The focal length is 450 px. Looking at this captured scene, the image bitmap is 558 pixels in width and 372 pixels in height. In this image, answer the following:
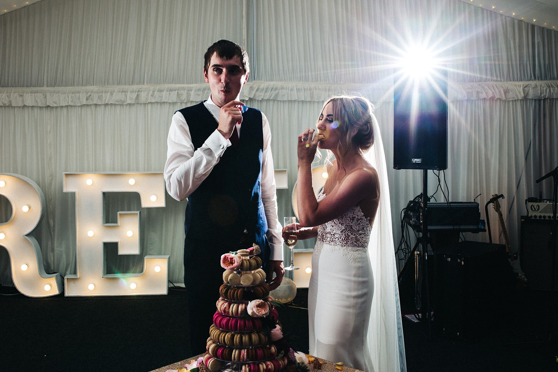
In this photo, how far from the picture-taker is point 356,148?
2.09m

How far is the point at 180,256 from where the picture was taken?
518 cm

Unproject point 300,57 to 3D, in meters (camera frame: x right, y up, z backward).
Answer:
(0.25, 1.51, -5.28)

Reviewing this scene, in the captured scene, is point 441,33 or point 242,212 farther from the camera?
point 441,33

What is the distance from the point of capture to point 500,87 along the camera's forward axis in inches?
207

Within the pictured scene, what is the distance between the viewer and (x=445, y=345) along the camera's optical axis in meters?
3.55

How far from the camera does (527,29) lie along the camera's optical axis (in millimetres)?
5365

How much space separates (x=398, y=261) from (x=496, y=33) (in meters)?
2.96

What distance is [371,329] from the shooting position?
226cm

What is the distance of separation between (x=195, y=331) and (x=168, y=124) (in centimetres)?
356

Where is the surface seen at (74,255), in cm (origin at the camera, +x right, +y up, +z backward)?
(-233, -79, -514)

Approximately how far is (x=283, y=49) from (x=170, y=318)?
3192 millimetres

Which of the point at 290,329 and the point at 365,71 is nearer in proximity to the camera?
the point at 290,329

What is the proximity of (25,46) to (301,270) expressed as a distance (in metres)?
4.09

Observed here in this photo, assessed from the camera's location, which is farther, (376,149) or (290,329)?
(290,329)

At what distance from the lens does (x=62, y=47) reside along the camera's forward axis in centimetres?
520

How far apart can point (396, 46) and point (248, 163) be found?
390 centimetres

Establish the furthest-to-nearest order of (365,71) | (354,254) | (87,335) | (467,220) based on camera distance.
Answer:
1. (365,71)
2. (467,220)
3. (87,335)
4. (354,254)

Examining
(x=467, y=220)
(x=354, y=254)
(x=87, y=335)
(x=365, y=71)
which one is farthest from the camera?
(x=365, y=71)

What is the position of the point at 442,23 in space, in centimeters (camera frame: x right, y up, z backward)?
(195, 194, -536)

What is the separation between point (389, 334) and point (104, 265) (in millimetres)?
3476

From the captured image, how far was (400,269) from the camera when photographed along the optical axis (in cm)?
510

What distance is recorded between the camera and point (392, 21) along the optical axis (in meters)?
5.32
